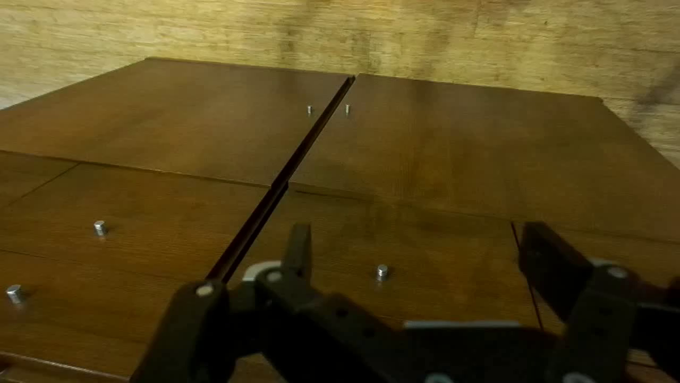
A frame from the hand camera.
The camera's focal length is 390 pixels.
In terms of depth, which comes first from the camera: the spot at pixel column 96, row 327 or the spot at pixel column 276, row 103?
Answer: the spot at pixel column 96, row 327
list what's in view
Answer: A brown cabinet with doors, drawers and small knobs, a pale surface behind it, and a black gripper.
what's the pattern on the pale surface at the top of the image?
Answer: streaky wood grain
In this image, which is closer: the point near column 451, row 255 or the point near column 425, row 32?
Answer: the point near column 451, row 255
Find the distance between the spot at pixel column 612, row 68 and the point near column 425, row 32. A rough figure will do.
Answer: 54 centimetres
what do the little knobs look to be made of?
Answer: They look like shiny silver metal.
checking depth order, the spot at pixel column 265, row 235 or the spot at pixel column 612, row 68 nearer the camera?
Answer: the spot at pixel column 265, row 235
